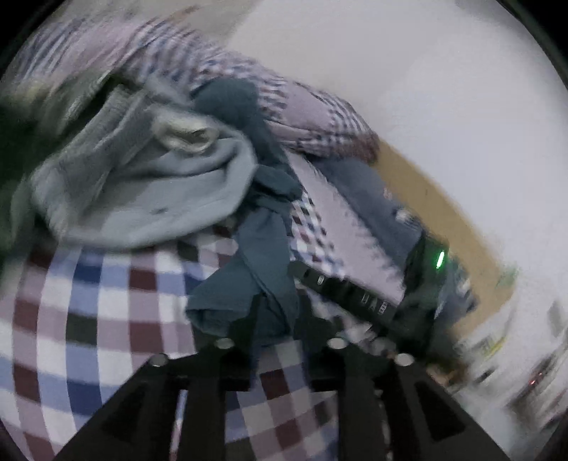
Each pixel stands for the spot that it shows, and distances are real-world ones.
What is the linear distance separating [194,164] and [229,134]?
8.1 cm

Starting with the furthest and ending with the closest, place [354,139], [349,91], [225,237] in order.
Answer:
[349,91], [354,139], [225,237]

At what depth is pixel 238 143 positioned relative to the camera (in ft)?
1.057

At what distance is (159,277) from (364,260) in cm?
59.1

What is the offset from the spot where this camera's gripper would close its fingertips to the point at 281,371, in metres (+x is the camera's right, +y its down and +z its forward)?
(0.002, 0.091, 0.065)

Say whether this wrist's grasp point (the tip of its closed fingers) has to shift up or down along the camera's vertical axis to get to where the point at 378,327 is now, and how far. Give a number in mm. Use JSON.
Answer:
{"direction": "down", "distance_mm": 33}

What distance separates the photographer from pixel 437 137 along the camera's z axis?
949mm

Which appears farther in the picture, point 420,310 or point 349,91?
point 349,91

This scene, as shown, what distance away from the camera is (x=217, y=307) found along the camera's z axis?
0.193 m

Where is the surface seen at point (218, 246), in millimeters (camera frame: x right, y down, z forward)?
(-80, 1, 280)

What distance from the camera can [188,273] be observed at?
21.7cm

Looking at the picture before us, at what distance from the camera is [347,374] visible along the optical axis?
2.42 inches

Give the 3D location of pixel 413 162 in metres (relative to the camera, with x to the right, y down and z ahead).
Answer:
(0.802, -0.507, 1.072)

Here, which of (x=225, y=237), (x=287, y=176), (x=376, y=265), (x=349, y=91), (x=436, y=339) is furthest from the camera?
(x=349, y=91)

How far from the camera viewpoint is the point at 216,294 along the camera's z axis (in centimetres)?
20.7

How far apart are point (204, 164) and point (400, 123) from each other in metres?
1.442

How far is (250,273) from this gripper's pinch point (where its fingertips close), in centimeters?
12.0

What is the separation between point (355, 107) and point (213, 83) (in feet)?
4.668

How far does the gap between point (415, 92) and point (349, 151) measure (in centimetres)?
86.0

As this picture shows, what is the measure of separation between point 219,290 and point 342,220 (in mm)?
636

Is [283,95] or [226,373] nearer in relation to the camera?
[226,373]

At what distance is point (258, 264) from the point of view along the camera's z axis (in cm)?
25.3

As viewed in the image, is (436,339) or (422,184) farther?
(422,184)

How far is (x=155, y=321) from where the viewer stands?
6.08 inches

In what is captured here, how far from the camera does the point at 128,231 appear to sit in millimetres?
190

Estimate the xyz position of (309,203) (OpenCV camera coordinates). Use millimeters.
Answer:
(86, -129, 641)

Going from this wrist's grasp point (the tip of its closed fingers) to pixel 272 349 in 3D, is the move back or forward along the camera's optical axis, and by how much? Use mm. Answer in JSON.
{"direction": "forward", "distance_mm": 77}
